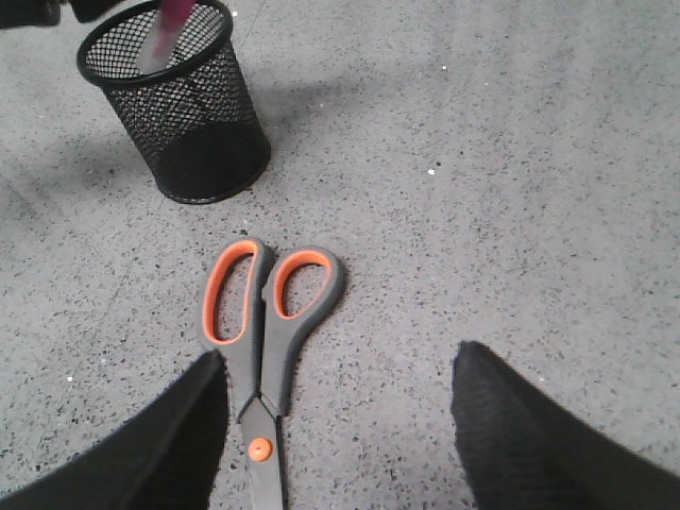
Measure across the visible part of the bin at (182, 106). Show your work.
Real size ≈ 7.5 cm
Edges: (120, 119), (244, 83)
Apparent size = √((244 - 120)² + (119 - 83)²) = 129 px
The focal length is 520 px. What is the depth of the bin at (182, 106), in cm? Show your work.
Distance from the camera = focal length · real size / apparent size = 520 · 7.5 / 129 = 30.2 cm
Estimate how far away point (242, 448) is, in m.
0.24
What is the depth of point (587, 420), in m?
0.22
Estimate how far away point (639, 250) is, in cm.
26.5
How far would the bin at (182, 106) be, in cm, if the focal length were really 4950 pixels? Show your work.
Distance from the camera = focal length · real size / apparent size = 4950 · 7.5 / 129 = 287.8 cm
